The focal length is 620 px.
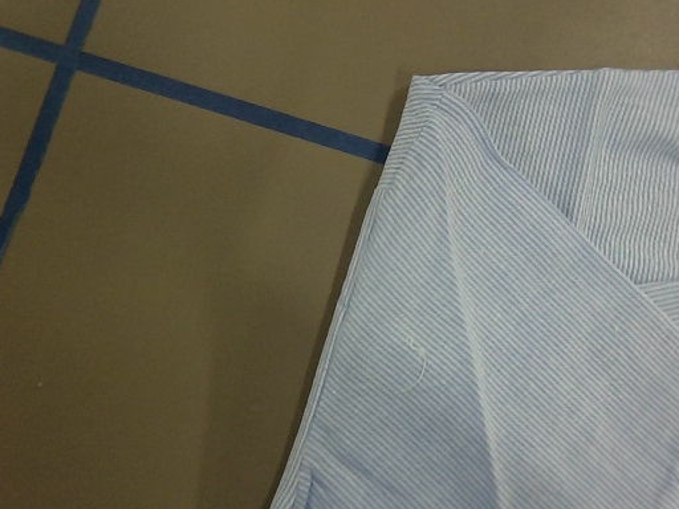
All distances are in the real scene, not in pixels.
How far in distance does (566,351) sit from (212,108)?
0.214m

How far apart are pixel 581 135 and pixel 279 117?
155mm

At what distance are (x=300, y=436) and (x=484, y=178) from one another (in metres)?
0.157

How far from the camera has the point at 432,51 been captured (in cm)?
31.8

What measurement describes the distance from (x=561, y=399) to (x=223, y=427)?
0.543 feet

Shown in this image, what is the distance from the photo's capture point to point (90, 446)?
289mm

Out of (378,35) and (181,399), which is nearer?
(181,399)

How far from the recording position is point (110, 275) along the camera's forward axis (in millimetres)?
297

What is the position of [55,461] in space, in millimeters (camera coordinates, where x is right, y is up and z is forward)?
(-133, -97, 288)

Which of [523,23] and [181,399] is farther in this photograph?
[523,23]

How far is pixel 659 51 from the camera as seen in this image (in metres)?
0.326

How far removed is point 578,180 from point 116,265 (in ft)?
0.767

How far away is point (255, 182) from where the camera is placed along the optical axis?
0.306 m

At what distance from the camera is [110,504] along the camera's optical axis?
288 mm

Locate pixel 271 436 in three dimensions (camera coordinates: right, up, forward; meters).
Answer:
(-0.033, -0.087, 0.296)

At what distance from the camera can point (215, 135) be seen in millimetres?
306

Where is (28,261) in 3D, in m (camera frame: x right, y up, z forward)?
(-0.150, -0.004, 0.295)

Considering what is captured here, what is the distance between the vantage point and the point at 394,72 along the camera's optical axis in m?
0.316

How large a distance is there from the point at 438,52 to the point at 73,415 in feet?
0.834

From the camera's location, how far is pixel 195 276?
300 mm

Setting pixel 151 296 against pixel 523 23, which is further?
pixel 523 23
